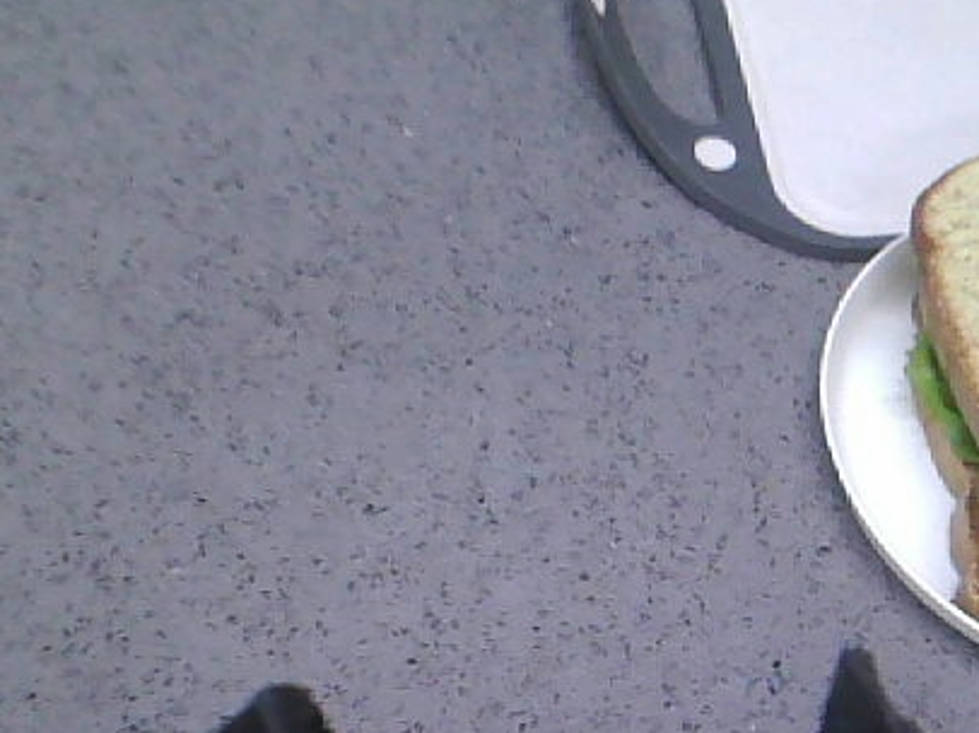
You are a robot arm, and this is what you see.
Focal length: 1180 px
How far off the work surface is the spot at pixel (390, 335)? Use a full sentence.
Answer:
Measured up from the work surface, the spot at pixel (390, 335) is at 0.0 cm.
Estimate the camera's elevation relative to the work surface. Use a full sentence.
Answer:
The camera is 30.2 cm above the work surface.
